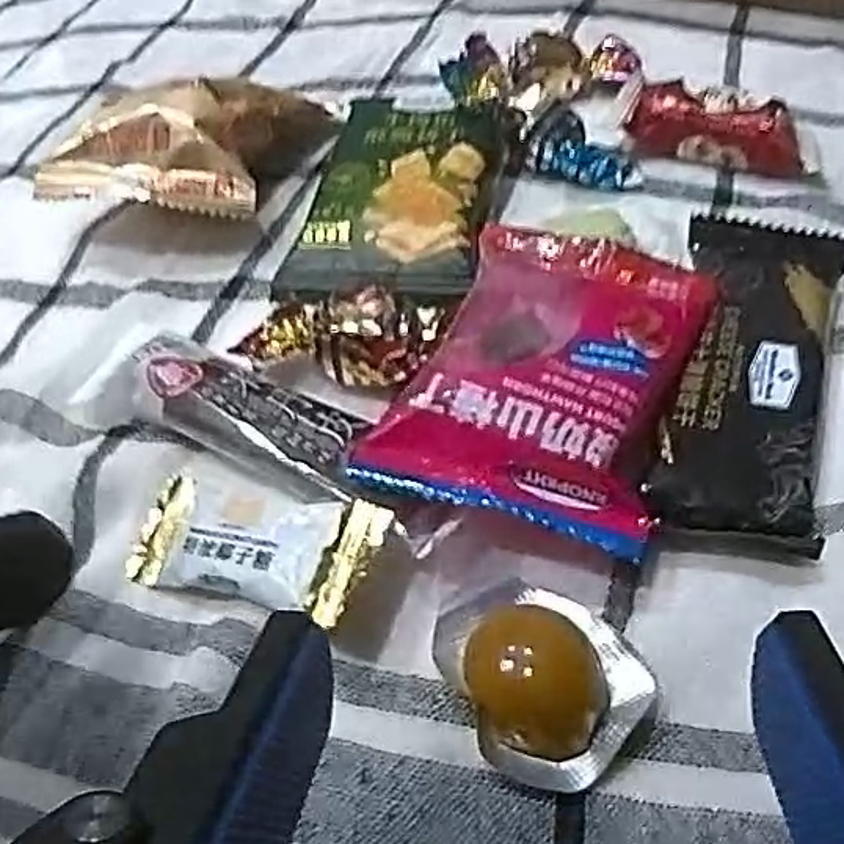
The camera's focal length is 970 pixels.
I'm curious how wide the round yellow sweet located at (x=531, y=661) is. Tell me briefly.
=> Maybe 27mm.
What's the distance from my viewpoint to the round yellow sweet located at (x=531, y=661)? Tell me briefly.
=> Roughly 162mm from the viewpoint.
